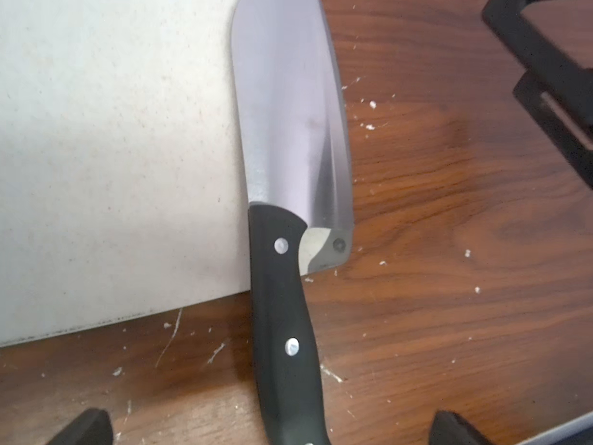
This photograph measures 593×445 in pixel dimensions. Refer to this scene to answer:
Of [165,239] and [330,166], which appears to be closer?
[165,239]

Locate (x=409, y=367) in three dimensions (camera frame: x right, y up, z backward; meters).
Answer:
(0.069, -0.085, -0.209)

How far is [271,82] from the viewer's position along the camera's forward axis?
19.3 centimetres

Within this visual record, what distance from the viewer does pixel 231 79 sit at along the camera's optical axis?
0.19 metres

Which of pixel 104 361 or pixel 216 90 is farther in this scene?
pixel 216 90

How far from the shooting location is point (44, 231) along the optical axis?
14.5 centimetres

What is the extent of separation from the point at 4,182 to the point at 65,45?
7.1 cm

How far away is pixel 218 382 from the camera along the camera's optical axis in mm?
168

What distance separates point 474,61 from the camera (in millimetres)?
259

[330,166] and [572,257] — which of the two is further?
[572,257]

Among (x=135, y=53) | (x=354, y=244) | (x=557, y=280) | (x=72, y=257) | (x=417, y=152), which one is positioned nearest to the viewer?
(x=72, y=257)

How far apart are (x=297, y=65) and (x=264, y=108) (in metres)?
0.03

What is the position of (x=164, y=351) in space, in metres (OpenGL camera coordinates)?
(-0.068, -0.062, -0.160)

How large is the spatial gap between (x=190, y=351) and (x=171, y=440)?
4.0 cm

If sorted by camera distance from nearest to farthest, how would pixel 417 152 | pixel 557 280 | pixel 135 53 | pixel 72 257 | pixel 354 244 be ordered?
pixel 72 257, pixel 135 53, pixel 354 244, pixel 417 152, pixel 557 280

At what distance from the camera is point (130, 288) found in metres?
0.16

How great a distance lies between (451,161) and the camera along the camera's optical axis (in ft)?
0.79

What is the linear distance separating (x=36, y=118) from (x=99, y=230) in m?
0.06

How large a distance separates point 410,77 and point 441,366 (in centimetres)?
18.3

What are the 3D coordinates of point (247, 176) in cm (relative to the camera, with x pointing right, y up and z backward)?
(-2.8, 2.4, -18.2)

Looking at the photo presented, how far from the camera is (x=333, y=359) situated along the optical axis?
0.630ft

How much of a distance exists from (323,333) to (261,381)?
4.9cm

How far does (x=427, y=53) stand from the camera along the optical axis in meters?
0.24
